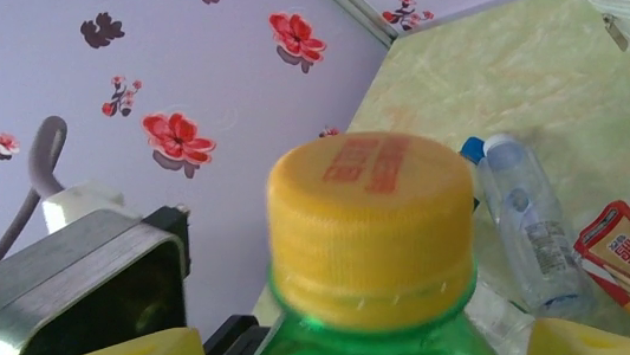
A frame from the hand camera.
Relative to the yellow cap seen at (370,208), the barcode label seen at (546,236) is on the right in the image.
the yellow cap seen at (370,208) is the destination; in depth from the camera, the barcode label goes closer
